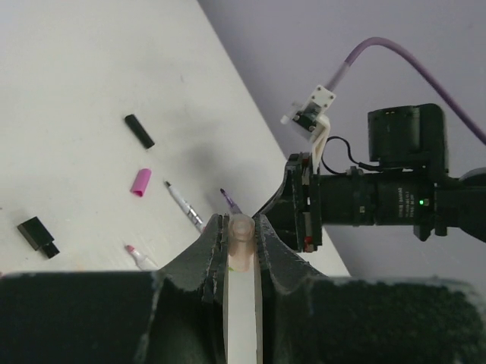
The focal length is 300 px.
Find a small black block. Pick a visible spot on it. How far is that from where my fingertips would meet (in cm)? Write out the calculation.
Where the fingertips would meet: pixel (243, 221), depth ≈ 14.9 cm
Small black block: pixel (37, 235), depth ≈ 22.2 cm
Forward = object depth − fingertip depth = 22.2 − 14.9 = 7.3 cm
Right of the fingertips ≈ -15.5 cm
Down from the fingertips ≈ 2.0 cm
Total distance = √(forward² + right² + down²) = √(7.3² + (-15.5)² + 2.0²) = 17.2 cm
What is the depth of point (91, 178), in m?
0.281
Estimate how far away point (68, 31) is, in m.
0.324
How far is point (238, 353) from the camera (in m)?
0.327
